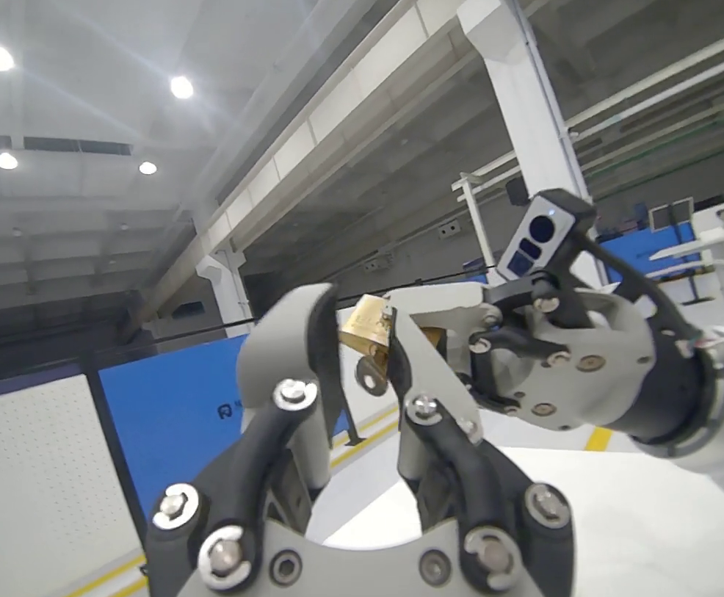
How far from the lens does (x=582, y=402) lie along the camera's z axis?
0.163 meters

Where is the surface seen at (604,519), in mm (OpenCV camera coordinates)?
(282, 255, 368)

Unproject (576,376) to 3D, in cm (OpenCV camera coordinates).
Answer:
(9.9, 3.6, 15.5)

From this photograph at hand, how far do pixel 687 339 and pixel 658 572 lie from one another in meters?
0.290

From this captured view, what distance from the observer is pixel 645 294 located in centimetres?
18.2

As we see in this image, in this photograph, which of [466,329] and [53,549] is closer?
[466,329]

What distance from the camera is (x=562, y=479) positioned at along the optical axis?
46.5 centimetres

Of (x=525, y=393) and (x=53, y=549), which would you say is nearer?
(x=525, y=393)

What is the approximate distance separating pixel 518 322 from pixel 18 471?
212.4 centimetres

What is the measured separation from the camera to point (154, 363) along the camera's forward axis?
190.2 centimetres

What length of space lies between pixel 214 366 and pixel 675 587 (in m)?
2.205

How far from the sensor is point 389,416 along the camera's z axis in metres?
2.985

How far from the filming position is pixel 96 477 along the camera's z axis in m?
1.590

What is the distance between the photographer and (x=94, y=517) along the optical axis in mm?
1541

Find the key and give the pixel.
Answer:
[372, 373]

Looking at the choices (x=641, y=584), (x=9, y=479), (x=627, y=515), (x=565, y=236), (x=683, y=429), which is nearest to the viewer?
(x=683, y=429)

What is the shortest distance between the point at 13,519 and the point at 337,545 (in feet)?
5.854

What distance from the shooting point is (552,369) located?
155 millimetres
